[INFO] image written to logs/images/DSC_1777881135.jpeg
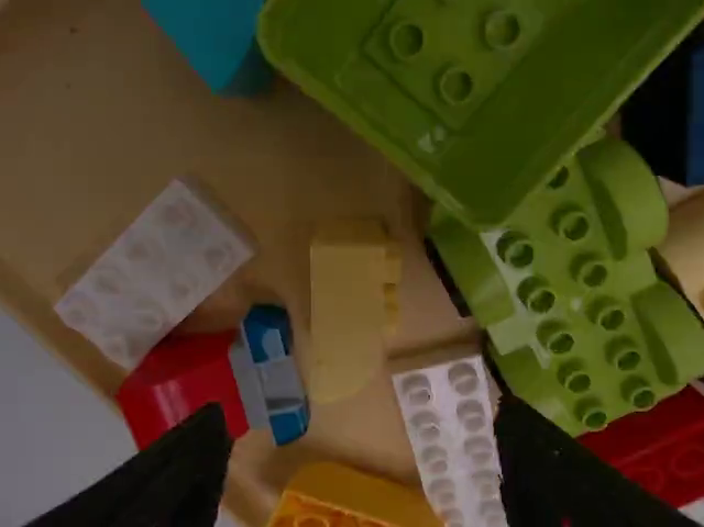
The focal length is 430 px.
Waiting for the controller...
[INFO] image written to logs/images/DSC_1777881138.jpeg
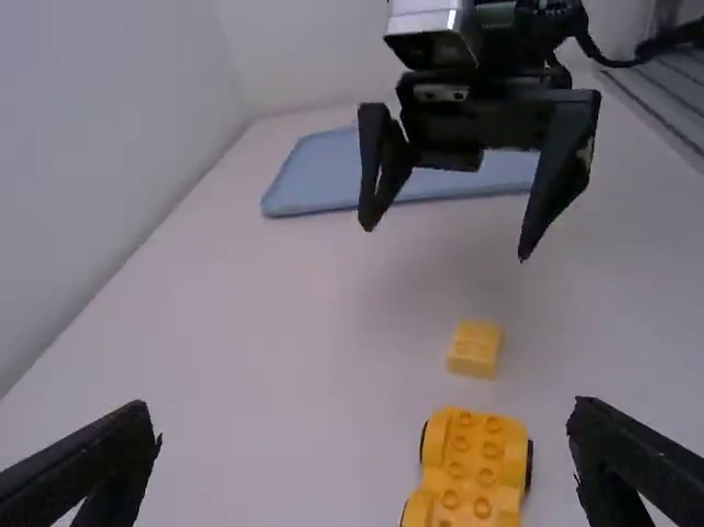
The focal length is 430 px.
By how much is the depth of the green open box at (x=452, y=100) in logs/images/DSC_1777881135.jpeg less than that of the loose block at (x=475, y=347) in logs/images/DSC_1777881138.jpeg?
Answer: 201 mm
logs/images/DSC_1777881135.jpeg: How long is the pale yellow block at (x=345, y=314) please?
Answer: Around 52 mm
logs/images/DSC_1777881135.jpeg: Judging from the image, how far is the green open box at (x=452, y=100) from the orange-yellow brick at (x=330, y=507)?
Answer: Around 141 mm
